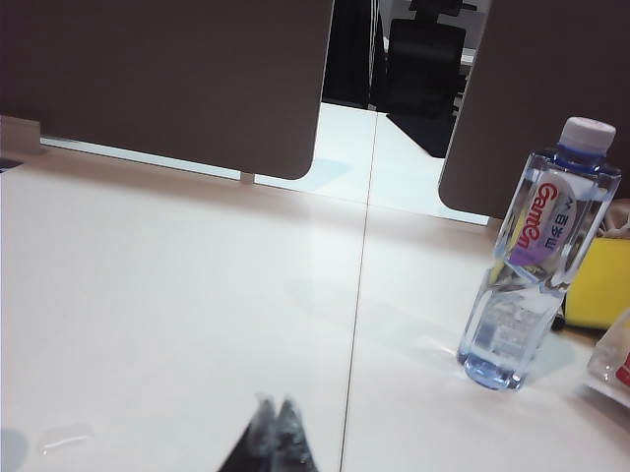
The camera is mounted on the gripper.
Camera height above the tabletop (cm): 28.0
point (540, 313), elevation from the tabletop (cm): 8.4
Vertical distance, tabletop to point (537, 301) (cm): 9.5
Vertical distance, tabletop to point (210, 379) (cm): 0.0
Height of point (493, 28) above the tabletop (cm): 27.7
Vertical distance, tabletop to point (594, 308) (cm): 2.9
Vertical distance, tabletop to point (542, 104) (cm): 19.8
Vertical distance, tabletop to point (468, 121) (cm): 16.0
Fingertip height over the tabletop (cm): 20.2
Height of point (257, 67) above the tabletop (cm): 18.2
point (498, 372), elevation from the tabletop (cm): 1.6
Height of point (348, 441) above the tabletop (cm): 0.0
